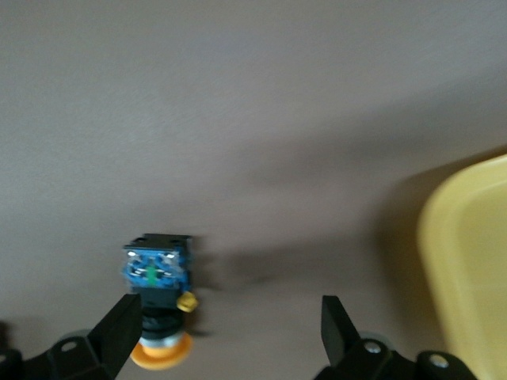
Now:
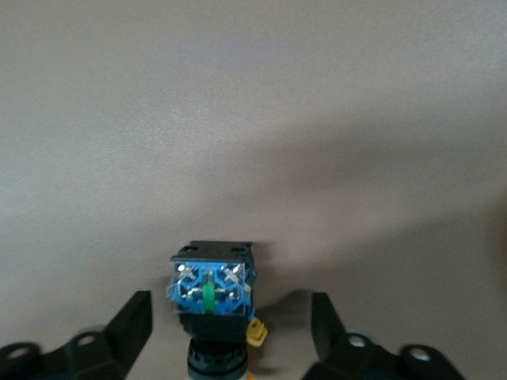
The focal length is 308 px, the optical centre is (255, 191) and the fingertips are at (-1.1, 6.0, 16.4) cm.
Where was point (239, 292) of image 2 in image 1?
[174, 272]
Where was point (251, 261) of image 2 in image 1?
[185, 250]
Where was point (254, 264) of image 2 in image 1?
[189, 251]
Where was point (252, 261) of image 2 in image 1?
[186, 250]
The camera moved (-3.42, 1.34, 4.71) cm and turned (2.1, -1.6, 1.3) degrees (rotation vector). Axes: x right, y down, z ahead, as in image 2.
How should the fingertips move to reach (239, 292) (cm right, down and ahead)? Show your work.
Same point in image 1: (174, 272)
Lens distortion: small
Corrected for the turn = (174, 272) rotated by (-2.1, 1.6, -1.3) degrees = (184, 285)
Shift in x = 184 − 239 = -55 px
Pixels from centre = 184 − 255 = -71 px
Depth = (focal length × move right − pixels from centre × move ahead) ÷ shift = (308 × (-3.42) − (-71) × 4.71) ÷ (-55) = (-1053.36 − (-334.41)) ÷ (-55) = -718.95 ÷ (-55) = 13.1 cm
Right of the camera = (x − centre x) × depth ÷ focal length = (239 − 255) × 13.1 ÷ 308 = -0.7 cm
Down from the camera = (y − centre y) × depth ÷ focal length = (292 − 191) × 13.1 ÷ 308 = 4.3 cm
Offset = (right, down, depth) − fingertips = (-0.7, 4.3, 13.1) − (-1.1, 6.0, 16.4) = (0.4, -1.7, -3.3) cm
Between the fingers? no
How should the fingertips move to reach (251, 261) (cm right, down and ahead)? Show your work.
Same point in image 1: (185, 250)
Lens distortion: small
Corrected for the turn = (185, 250) rotated by (-2.1, 1.6, -1.3) degrees = (195, 263)
Shift in x = 195 − 251 = -56 px
Pixels from centre = 195 − 255 = -60 px
Depth = (focal length × move right − pixels from centre × move ahead) ÷ shift = (308 × (-3.42) − (-60) × 4.71) ÷ (-56) = (-1053.36 − (-282.6)) ÷ (-56) = -770.76 ÷ (-56) = 13.8 cm
Right of the camera = (x − centre x) × depth ÷ focal length = (251 − 255) × 13.8 ÷ 308 = -0.2 cm
Down from the camera = (y − centre y) × depth ÷ focal length = (261 − 191) × 13.8 ÷ 308 = 3.1 cm
Offset = (right, down, depth) − fingertips = (-0.2, 3.1, 13.8) − (-1.1, 6.0, 16.4) = (0.9, -2.9, -2.6) cm
Between the fingers? no
